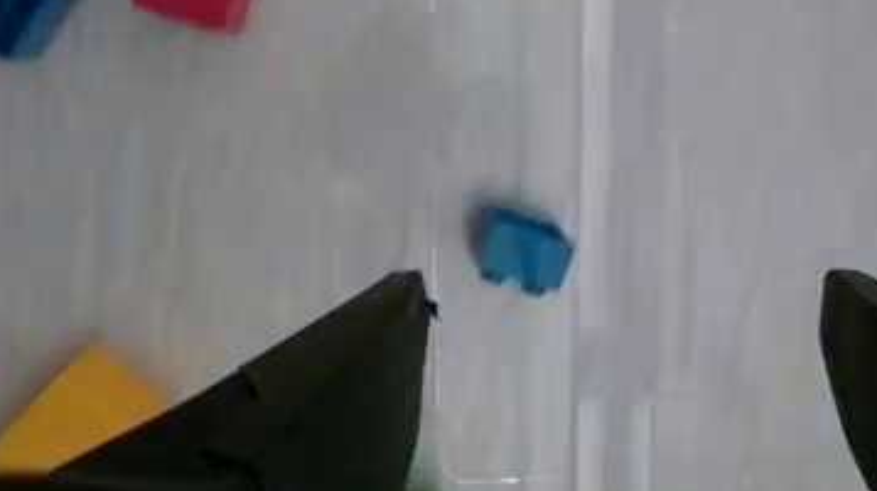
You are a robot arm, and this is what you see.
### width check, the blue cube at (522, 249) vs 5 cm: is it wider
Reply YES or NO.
NO

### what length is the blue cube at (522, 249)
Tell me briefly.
Somewhere around 3.4 cm.

